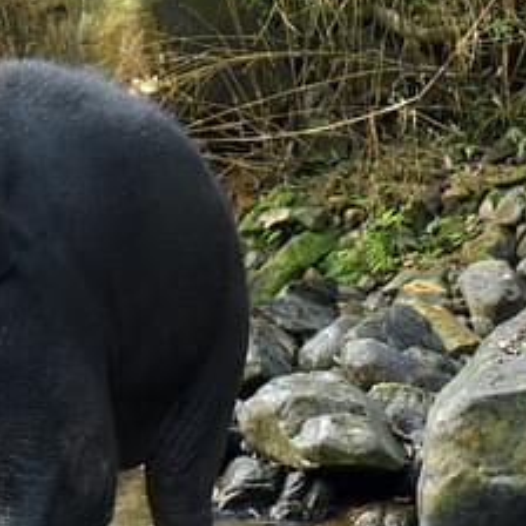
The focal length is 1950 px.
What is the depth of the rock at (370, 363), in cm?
843.0
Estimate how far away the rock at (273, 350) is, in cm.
884.4
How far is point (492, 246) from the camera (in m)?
10.10
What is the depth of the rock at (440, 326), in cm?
914.1
